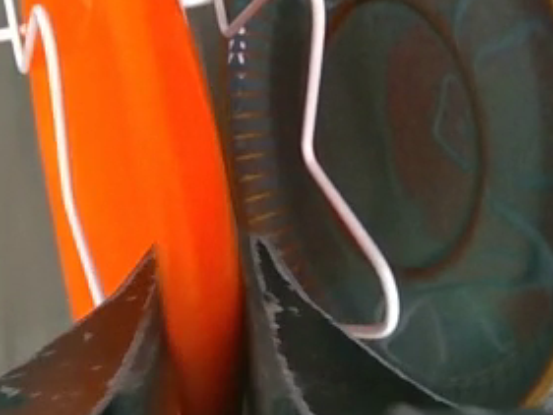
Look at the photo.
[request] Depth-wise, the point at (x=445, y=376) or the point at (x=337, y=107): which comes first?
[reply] The point at (x=445, y=376)
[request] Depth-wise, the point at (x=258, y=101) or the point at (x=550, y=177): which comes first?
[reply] The point at (x=550, y=177)
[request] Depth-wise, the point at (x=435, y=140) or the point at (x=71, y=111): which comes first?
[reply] The point at (x=435, y=140)
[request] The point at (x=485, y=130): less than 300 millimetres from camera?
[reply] Yes
